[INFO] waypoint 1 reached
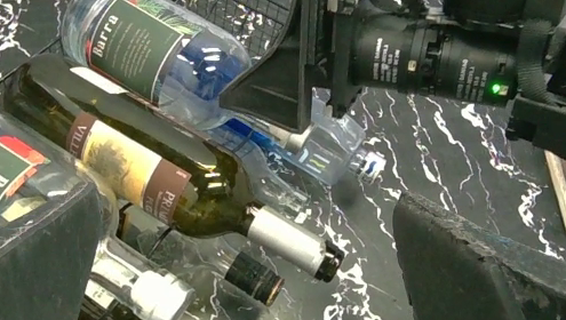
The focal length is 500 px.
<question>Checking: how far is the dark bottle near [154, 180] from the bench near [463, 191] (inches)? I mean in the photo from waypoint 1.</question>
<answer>About 16.3 inches</answer>
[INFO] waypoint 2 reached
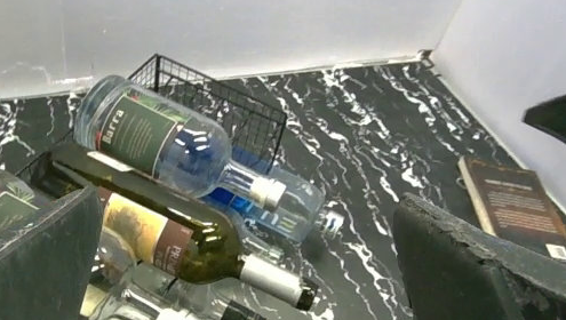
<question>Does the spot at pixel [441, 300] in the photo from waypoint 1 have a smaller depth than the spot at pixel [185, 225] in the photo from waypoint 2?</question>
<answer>Yes</answer>
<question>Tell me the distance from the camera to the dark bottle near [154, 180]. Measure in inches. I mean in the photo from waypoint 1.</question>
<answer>About 13.8 inches</answer>
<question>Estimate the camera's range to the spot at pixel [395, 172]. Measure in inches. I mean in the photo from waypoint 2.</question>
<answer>About 32.5 inches</answer>
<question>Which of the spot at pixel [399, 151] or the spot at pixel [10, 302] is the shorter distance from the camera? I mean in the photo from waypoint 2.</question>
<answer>The spot at pixel [10, 302]</answer>
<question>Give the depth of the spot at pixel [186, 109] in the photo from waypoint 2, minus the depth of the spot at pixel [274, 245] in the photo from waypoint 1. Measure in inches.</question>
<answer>6.5 inches</answer>
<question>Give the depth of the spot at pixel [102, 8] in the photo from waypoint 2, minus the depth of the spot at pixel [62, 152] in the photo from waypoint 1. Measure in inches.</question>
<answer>15.2 inches</answer>
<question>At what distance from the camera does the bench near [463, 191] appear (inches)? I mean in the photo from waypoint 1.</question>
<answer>About 24.4 inches</answer>
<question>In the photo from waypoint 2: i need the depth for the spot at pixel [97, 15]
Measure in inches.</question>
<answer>About 28.7 inches</answer>
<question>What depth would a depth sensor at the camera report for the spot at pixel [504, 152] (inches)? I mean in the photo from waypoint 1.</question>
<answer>About 26.4 inches</answer>
